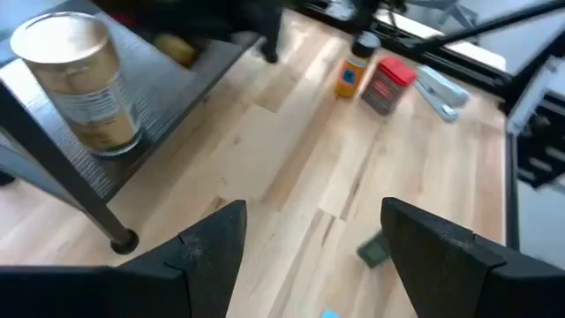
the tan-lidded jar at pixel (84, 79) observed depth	203 millimeters
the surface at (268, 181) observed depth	418 millimeters
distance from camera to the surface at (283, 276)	348 millimeters
